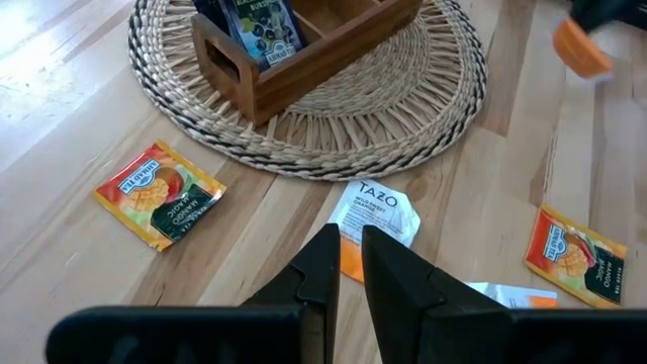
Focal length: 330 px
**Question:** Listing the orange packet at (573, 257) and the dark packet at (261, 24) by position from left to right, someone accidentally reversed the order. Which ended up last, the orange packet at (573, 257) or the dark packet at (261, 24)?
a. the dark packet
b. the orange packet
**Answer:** a

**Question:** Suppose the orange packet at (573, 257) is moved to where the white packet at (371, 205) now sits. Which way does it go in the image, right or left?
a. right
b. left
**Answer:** b

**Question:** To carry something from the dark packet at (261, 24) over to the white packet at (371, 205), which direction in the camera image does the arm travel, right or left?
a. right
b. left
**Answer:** a

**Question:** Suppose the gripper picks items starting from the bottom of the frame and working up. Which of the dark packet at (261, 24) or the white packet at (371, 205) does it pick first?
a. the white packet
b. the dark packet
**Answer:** a

